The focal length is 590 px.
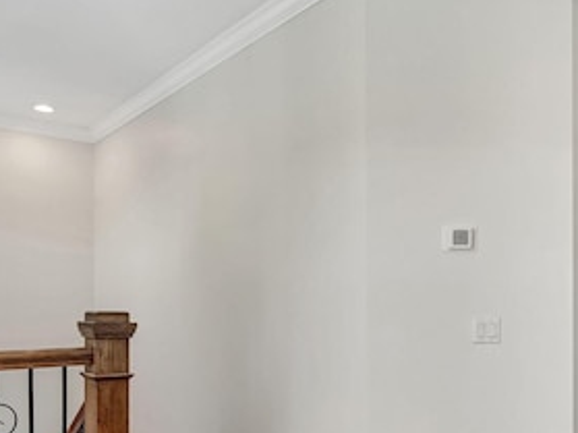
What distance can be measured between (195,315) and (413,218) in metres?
1.72

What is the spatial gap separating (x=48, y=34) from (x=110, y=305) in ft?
7.44

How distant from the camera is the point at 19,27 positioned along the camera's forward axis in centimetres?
345

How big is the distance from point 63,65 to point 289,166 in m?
1.91

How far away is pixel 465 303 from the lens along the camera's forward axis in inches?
97.3

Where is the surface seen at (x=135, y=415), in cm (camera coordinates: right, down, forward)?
(-115, 149, 418)

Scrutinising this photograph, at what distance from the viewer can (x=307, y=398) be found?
273cm

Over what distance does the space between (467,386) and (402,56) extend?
4.67 feet

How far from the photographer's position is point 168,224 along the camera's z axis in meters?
4.08

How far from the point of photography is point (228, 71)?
140 inches

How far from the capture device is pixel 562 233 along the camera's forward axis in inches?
97.5

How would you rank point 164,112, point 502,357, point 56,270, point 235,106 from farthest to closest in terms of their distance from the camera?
point 56,270
point 164,112
point 235,106
point 502,357

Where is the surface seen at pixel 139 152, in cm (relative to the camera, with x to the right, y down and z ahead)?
(-114, -46, 456)

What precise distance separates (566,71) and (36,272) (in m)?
4.16

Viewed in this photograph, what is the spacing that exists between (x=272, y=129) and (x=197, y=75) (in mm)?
965

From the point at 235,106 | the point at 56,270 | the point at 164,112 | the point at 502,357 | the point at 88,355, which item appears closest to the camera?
the point at 88,355

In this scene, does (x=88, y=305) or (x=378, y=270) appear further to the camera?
(x=88, y=305)

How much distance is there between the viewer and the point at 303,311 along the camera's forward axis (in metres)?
2.82

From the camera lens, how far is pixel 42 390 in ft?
15.5

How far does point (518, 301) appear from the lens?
2459mm

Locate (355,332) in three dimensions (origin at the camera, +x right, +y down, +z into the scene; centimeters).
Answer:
(28, 51, 253)

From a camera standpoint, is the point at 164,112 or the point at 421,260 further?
the point at 164,112

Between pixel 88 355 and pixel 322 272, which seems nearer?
pixel 88 355
